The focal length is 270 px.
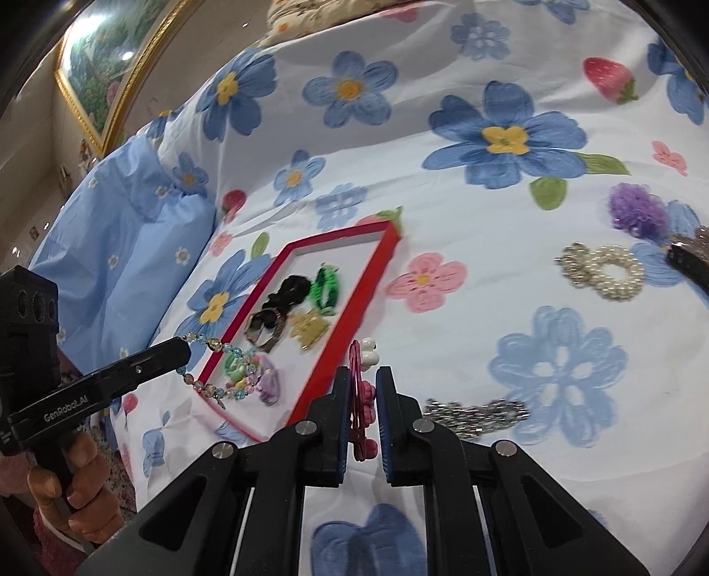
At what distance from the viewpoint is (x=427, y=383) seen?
202 mm

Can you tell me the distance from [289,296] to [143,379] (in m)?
0.248

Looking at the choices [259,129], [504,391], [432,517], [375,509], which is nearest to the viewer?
[432,517]

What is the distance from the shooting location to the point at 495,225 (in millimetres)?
265

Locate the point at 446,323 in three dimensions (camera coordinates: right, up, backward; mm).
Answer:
(75, -17, -229)

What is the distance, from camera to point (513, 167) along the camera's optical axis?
0.302 meters

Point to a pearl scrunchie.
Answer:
(613, 273)

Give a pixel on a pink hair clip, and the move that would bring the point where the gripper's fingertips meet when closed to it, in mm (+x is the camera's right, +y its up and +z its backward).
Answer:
(360, 398), offset (-1, -4, 19)

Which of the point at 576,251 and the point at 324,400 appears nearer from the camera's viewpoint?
the point at 324,400

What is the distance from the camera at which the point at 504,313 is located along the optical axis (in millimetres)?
205

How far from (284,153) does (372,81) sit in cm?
25.4

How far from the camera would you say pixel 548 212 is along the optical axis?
0.776ft

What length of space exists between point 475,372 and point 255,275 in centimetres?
40.8

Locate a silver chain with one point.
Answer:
(475, 413)

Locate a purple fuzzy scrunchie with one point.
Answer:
[638, 215]

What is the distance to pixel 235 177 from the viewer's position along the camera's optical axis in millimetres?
607

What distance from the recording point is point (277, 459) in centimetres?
6.4

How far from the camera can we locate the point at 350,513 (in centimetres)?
14.7

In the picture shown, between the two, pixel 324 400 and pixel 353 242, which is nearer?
pixel 324 400

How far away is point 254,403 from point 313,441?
0.241 metres

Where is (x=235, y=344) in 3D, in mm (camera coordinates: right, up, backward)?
(-184, -59, -371)
